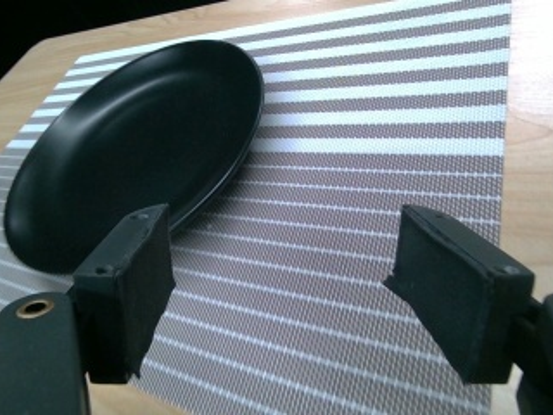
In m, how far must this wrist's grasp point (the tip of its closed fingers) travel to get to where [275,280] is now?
0.08

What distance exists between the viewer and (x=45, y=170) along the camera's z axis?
29.6cm

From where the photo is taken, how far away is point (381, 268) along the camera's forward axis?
6.89 inches

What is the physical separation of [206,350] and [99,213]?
0.459 ft

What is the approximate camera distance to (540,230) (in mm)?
162

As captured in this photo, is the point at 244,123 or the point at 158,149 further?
the point at 158,149

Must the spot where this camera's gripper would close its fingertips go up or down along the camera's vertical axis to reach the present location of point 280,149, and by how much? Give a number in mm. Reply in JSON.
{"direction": "up", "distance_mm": 43}

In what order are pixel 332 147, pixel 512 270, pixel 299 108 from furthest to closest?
pixel 299 108 > pixel 332 147 > pixel 512 270

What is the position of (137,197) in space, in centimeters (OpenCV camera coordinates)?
(-9.8, -0.7, 25.8)

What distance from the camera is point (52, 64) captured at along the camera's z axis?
472 mm

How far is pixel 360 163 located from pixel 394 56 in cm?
9.1

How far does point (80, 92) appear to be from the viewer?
39.6cm

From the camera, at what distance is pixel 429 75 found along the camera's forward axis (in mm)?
232

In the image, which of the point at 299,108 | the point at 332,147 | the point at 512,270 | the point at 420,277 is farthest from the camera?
the point at 299,108

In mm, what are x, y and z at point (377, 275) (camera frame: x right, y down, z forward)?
(46, 31, 174)

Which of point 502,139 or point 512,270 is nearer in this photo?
point 512,270

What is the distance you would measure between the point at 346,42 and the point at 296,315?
0.670ft

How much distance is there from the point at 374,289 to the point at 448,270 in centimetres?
9.3

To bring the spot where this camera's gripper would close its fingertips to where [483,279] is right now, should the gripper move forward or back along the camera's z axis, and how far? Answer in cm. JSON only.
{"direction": "back", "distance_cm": 4.2}

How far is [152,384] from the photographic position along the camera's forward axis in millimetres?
180

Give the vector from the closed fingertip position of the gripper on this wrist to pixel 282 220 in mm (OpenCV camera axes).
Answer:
(1, 1, 96)

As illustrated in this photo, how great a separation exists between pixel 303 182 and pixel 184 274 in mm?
86

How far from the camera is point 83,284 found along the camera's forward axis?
6.5cm

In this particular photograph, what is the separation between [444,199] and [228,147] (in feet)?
0.43

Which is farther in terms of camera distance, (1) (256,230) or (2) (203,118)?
(2) (203,118)

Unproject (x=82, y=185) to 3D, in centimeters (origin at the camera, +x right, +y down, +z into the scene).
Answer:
(-15.4, -1.7, 28.7)

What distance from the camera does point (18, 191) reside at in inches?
10.93
